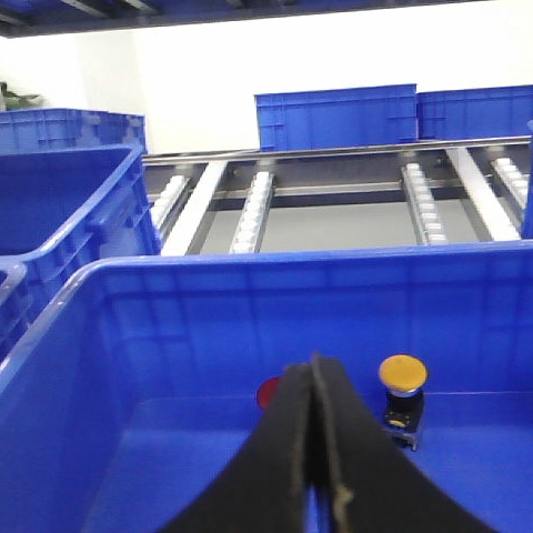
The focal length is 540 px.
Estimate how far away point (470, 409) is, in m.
0.50
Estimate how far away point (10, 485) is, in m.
0.34
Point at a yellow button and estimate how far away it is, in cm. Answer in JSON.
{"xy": [402, 372], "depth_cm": 44.1}
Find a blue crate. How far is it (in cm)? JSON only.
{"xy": [52, 211], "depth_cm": 80.4}
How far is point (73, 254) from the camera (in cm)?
54.8
